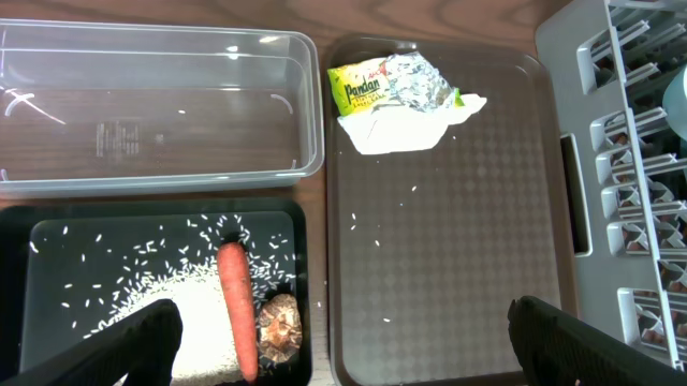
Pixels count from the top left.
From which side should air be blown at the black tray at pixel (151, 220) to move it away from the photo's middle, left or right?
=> right
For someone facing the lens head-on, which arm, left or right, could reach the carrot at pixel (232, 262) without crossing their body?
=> right
